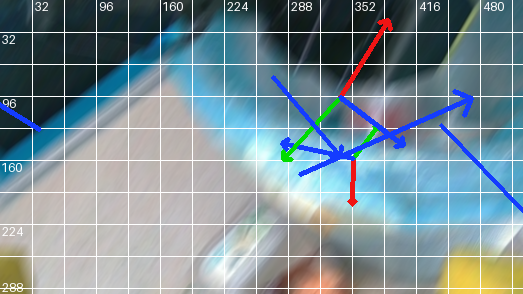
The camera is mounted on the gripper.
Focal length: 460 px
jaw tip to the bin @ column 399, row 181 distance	14.1 centimetres.
